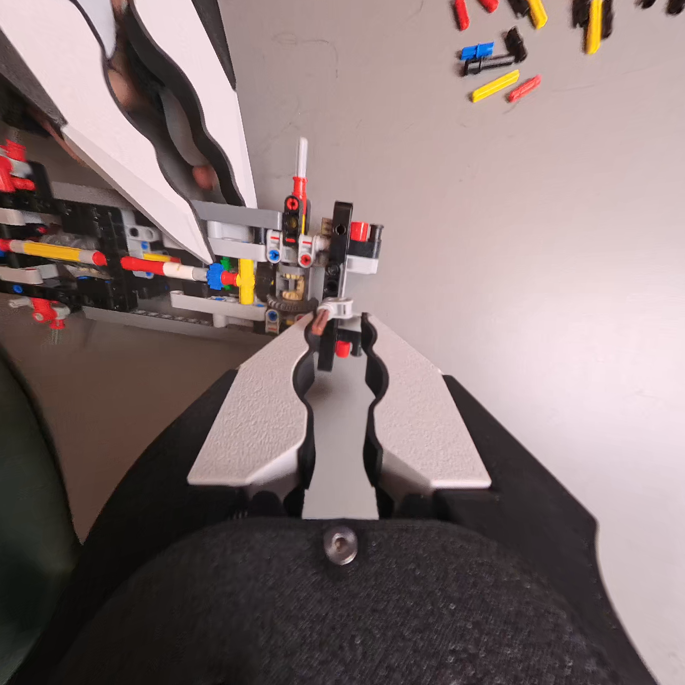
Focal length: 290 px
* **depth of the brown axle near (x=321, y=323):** 4.6 inches
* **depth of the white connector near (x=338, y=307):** 4.8 inches
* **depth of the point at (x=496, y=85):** 6.1 inches
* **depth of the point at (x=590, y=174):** 6.1 inches
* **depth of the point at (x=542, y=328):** 6.5 inches
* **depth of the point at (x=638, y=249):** 6.0 inches
